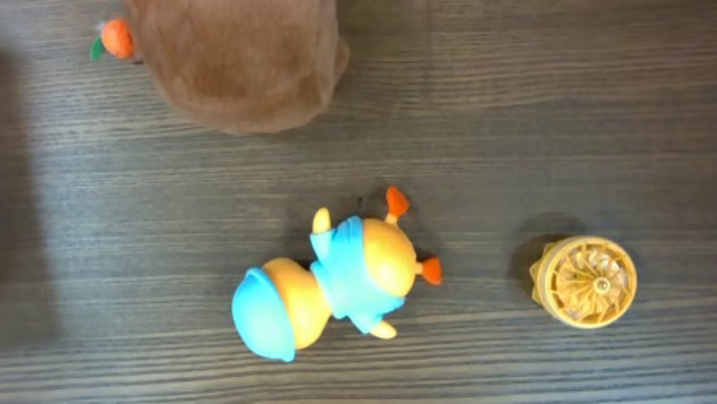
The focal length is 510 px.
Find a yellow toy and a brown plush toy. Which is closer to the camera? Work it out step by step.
Yellow toy: at (582, 272), depth ≈ 27.6 cm
Brown plush toy: at (243, 49), depth ≈ 21.5 cm
Comparison: 21.5 < 27.6
Answer: brown plush toy
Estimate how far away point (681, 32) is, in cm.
29.1
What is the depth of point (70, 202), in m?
0.308
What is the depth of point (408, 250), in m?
0.272
